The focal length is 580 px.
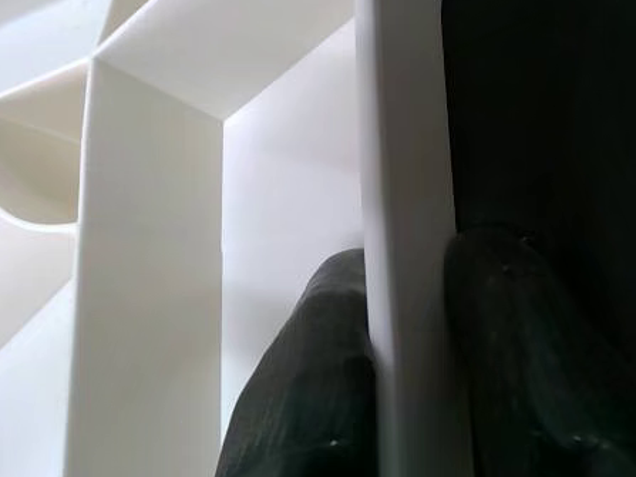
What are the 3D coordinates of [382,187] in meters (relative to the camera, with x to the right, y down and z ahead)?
(0.008, -0.006, 0.070)

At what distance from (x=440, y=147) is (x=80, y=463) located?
0.079 meters

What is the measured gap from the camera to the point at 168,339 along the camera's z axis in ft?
0.393

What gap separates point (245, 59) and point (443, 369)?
82 mm

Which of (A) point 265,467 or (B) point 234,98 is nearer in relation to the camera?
(A) point 265,467

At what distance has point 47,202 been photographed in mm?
119

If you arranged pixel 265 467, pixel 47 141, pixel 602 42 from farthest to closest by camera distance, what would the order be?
pixel 47 141, pixel 602 42, pixel 265 467

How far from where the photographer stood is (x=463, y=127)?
10.8cm

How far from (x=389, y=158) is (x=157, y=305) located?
6.7 cm

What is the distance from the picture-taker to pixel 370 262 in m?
0.069

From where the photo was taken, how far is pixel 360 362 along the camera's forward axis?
65 millimetres

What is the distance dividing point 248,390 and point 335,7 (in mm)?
84

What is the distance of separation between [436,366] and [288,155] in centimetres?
6.1

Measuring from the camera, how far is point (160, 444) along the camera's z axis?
0.364ft

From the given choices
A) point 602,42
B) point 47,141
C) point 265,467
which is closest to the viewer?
point 265,467

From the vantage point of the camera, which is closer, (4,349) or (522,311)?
(522,311)

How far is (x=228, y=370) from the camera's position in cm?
12.6

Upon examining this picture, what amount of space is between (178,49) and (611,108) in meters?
0.085

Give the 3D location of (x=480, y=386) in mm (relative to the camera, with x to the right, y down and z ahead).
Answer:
(19, 17, 67)

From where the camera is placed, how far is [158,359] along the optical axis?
0.116m

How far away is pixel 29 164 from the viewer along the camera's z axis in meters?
0.124

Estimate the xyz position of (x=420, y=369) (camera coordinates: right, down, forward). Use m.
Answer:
(0.013, 0.016, 0.072)

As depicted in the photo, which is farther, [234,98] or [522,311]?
[234,98]
